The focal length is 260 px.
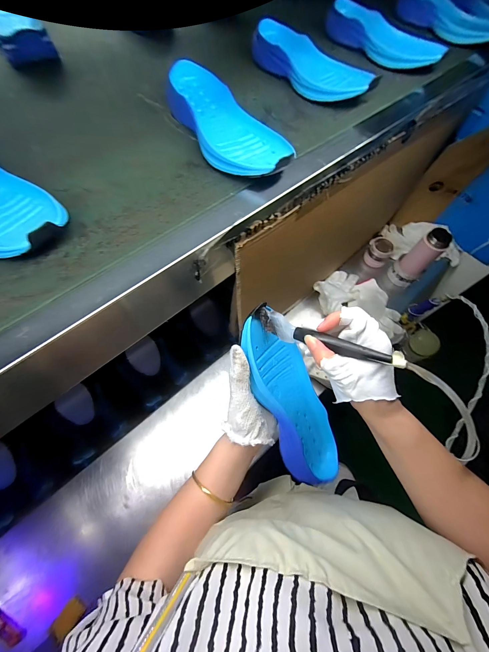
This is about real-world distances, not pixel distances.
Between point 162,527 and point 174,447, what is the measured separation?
12.23 inches

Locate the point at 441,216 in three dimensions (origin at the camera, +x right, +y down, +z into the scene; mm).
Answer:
(618, -345, 827)

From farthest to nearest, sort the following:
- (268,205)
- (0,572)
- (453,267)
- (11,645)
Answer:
(453,267), (0,572), (11,645), (268,205)

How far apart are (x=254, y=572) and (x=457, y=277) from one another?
1061 millimetres

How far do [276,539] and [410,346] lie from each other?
71.7 centimetres

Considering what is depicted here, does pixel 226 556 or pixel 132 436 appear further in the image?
pixel 132 436

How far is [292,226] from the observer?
1.896ft

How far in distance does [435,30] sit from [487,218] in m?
0.472

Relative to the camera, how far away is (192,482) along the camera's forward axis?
32.0cm

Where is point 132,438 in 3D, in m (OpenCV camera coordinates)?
(-0.249, 0.251, 0.587)

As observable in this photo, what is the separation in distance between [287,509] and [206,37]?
2.691 feet

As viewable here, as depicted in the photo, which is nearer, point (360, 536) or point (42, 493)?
point (360, 536)

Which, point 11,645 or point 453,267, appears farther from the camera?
point 453,267

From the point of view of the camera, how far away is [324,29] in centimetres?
55.1

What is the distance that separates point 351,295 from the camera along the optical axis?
2.445ft

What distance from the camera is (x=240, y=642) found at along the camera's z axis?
164 mm

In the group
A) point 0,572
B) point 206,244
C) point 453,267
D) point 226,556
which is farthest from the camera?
point 453,267

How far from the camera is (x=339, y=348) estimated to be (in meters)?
0.275

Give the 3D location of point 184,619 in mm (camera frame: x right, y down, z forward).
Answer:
(-39, 193, 173)

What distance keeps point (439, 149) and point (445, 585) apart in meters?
0.872

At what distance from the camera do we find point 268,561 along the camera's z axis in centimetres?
20.6

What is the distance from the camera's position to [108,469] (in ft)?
1.840

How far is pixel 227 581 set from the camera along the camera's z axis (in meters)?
0.199
